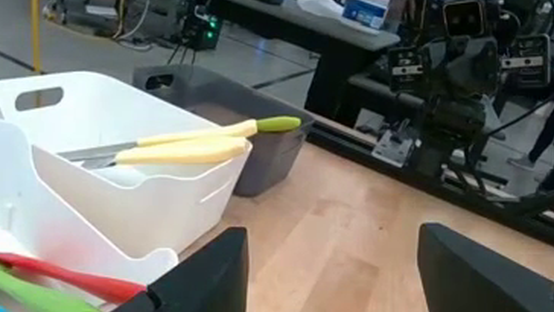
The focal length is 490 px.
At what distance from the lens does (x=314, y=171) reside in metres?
0.665

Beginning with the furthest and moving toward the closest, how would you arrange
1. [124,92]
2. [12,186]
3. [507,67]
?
[507,67] > [124,92] > [12,186]

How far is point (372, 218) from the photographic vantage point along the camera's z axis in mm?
578

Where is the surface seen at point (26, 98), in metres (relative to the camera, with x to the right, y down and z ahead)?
(-0.219, -0.051, 0.432)

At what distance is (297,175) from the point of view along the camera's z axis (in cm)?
62.9

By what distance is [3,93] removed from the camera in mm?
400

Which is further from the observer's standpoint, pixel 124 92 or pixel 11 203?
pixel 124 92

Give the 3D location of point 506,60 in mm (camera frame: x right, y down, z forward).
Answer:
(259, -108, 550)

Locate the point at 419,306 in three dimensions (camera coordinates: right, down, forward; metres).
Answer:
(0.127, 0.134, 0.436)

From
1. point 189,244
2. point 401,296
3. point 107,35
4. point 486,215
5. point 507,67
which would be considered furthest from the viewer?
point 107,35

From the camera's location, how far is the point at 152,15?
4501 millimetres

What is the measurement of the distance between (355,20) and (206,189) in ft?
3.131

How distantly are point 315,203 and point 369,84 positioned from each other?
1.824 ft

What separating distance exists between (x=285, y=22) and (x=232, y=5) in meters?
0.133

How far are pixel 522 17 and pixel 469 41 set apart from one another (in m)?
0.094

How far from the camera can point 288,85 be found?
380.9 cm

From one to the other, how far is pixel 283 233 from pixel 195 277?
41.1cm

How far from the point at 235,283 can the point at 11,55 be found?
136.24 inches

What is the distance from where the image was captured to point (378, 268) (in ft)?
1.567

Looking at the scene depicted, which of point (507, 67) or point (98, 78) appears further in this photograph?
point (507, 67)

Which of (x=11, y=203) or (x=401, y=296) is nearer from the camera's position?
(x=11, y=203)

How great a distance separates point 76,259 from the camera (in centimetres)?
30.6

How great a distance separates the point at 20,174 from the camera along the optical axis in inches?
13.35
